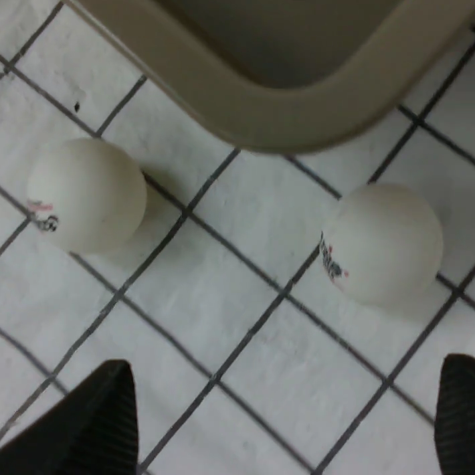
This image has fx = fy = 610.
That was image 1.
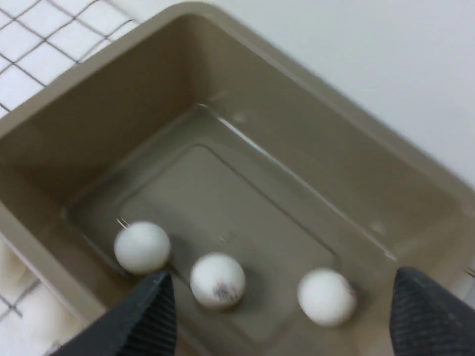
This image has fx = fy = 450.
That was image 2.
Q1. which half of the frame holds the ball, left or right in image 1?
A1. left

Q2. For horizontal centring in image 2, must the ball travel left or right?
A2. left

